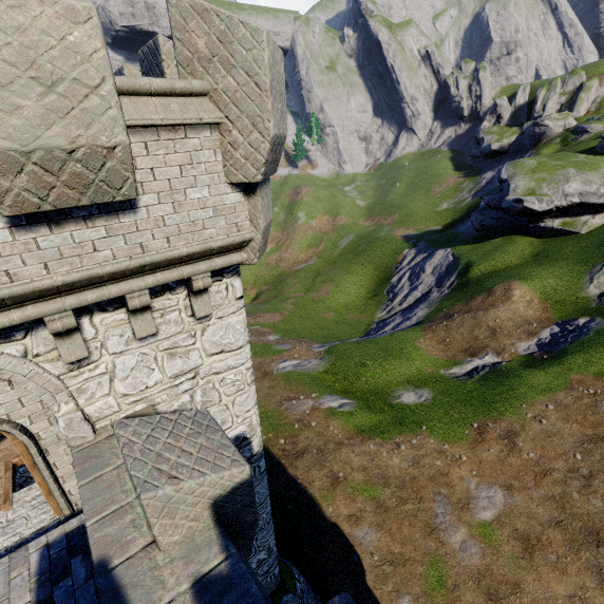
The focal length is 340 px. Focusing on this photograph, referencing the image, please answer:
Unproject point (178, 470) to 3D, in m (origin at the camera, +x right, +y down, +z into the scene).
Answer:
(-1.40, 1.92, 3.75)

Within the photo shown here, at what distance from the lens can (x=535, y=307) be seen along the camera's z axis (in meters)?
28.8

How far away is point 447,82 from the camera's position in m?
75.1

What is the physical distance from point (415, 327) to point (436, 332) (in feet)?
7.61

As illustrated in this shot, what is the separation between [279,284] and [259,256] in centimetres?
5001

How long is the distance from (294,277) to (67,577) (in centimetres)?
5195

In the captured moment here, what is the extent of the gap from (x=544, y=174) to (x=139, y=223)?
42153 mm

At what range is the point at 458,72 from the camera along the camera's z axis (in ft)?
244

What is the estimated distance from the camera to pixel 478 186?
59.1 m

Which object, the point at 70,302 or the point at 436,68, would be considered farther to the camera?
the point at 436,68

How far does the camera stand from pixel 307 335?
3862cm

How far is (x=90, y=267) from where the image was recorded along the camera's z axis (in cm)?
423

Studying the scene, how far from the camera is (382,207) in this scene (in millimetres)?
67671

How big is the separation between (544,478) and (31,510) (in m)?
20.2

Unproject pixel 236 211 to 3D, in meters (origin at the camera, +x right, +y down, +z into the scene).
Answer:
(-1.04, -1.41, 5.29)

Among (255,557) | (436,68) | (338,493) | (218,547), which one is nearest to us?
(218,547)

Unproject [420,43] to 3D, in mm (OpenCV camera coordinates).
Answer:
(26696, -58296, 78808)

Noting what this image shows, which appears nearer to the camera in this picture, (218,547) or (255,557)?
(218,547)

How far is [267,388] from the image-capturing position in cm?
2578

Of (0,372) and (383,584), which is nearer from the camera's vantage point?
(0,372)

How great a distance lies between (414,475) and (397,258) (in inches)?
1433

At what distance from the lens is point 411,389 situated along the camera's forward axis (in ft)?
80.1

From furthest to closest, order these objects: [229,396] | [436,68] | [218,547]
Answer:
[436,68] > [229,396] > [218,547]
